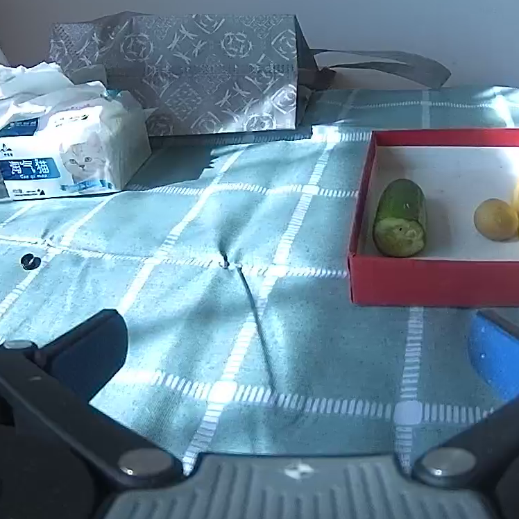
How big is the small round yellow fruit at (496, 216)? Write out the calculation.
True span ≈ 2.7 cm
Edge pixels: (496, 198), (496, 241)
Apparent span = 241 − 198 = 43 px
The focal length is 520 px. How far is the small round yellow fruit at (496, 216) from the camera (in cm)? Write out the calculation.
Distance = focal length × true span / apparent span = 520 × 2.7 / 43 = 32.7 cm
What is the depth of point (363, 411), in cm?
22.1
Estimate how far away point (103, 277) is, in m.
0.33
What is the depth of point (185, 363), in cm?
25.8
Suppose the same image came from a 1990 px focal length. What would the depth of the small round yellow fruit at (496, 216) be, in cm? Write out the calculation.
Distance = focal length × true span / apparent span = 1990 × 2.7 / 43 = 125.0 cm
